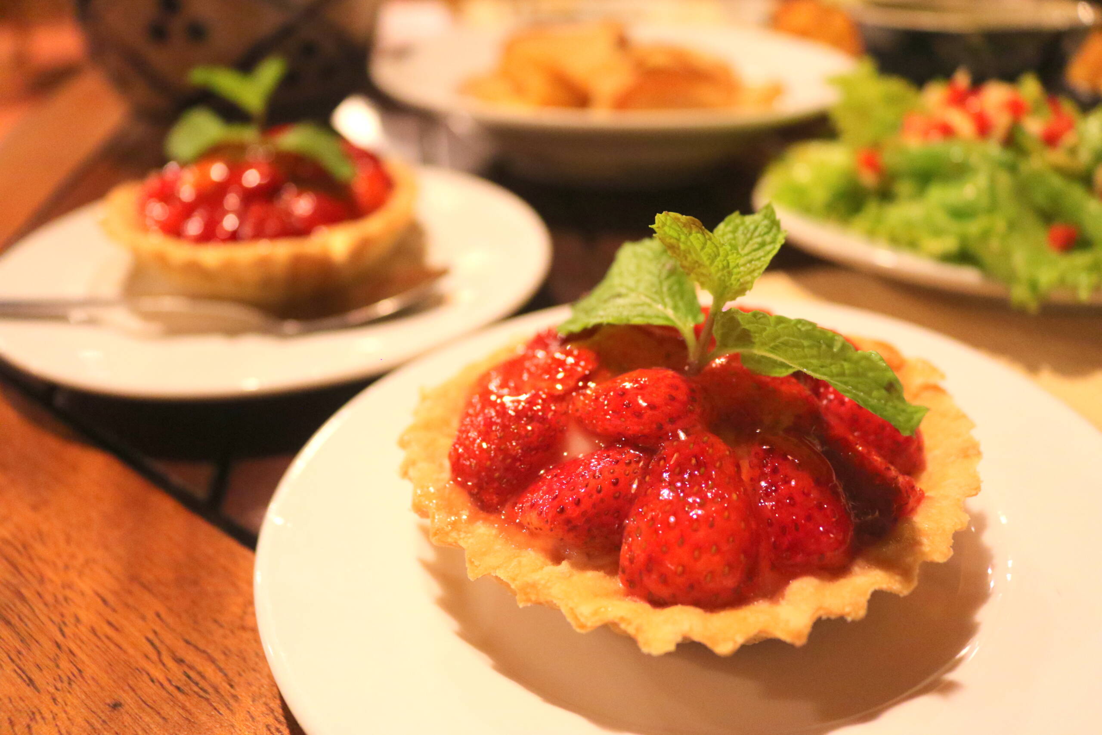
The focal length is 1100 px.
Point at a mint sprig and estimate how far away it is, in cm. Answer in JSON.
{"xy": [737, 332], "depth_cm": 20.1}
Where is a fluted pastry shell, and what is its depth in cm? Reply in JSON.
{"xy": [694, 621], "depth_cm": 17.9}
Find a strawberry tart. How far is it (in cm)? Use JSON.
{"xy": [692, 457], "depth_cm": 18.9}
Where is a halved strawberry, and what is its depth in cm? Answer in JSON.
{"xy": [690, 529], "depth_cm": 18.1}
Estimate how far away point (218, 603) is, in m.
0.211
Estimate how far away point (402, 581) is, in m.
0.206
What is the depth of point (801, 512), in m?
0.188
